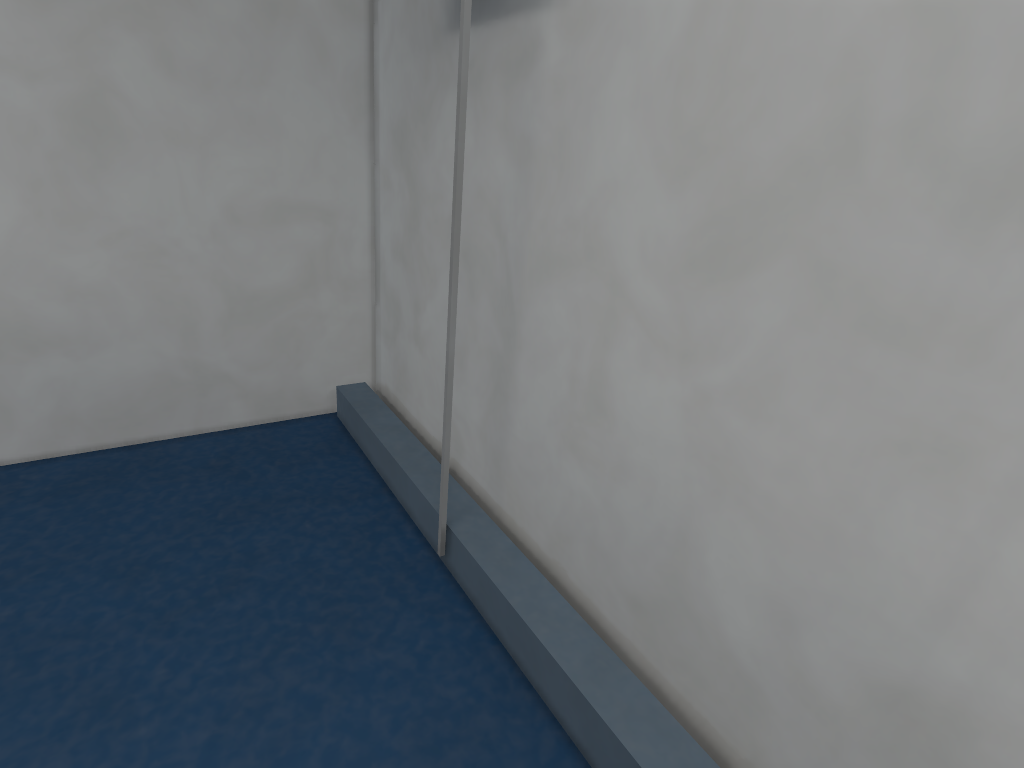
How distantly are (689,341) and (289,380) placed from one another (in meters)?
2.297

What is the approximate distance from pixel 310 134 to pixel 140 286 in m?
1.008

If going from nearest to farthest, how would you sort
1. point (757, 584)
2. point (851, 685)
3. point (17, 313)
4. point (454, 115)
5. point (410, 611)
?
1. point (851, 685)
2. point (757, 584)
3. point (410, 611)
4. point (454, 115)
5. point (17, 313)

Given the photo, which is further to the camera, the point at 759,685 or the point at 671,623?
the point at 671,623

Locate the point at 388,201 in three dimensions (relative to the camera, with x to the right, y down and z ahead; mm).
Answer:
(-591, -873, 2714)

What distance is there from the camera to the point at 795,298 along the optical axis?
1070mm

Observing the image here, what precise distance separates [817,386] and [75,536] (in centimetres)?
244.9

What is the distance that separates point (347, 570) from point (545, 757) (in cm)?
92.8

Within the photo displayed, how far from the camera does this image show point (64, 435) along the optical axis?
252.0cm

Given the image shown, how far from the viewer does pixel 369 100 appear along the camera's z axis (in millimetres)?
2685

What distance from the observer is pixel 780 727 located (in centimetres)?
123.0

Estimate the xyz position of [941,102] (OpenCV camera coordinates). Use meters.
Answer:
(0.635, -0.416, 0.839)

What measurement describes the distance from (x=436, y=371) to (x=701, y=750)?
1685 millimetres

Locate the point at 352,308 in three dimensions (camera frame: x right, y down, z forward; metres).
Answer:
(-0.846, -0.400, 3.010)

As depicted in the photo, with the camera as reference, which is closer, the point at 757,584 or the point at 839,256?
the point at 839,256

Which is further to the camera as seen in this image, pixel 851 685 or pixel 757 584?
pixel 757 584

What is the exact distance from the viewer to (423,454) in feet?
8.104

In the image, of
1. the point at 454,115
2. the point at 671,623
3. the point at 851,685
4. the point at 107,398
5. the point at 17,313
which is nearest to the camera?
the point at 851,685

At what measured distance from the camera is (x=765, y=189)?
3.579ft

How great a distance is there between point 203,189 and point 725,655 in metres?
2.617

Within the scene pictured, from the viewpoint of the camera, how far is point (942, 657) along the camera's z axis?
940mm

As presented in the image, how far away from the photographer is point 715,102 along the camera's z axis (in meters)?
1.157

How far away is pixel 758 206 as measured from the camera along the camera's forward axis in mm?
1108
